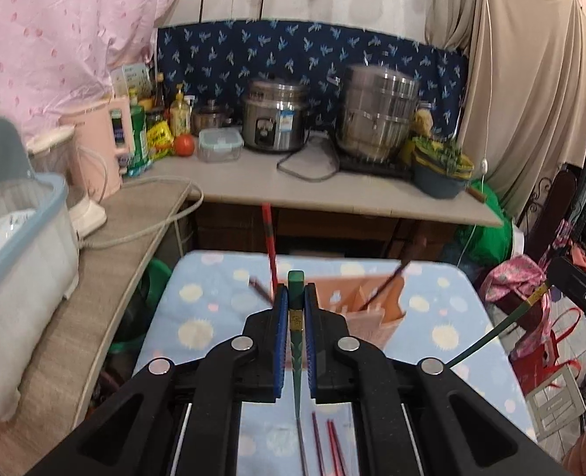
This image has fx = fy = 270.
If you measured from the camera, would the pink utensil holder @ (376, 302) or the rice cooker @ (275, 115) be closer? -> The pink utensil holder
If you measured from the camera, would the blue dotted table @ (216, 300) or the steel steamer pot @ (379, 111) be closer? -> The blue dotted table
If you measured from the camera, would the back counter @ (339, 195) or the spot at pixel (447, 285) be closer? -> The spot at pixel (447, 285)
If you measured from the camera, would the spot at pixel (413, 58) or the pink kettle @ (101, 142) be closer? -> The pink kettle @ (101, 142)
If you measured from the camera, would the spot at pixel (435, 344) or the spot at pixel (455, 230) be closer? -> The spot at pixel (435, 344)
